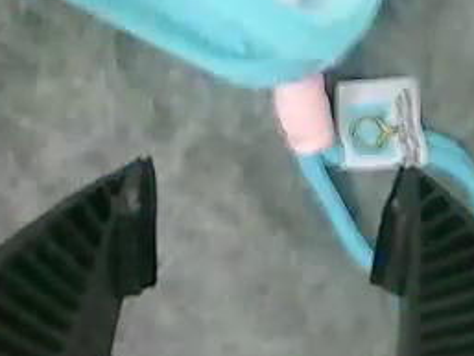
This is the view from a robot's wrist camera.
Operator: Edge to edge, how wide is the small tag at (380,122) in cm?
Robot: Something like 2.7 cm.
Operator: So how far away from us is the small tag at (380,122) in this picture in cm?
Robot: It's about 27.6 cm away.
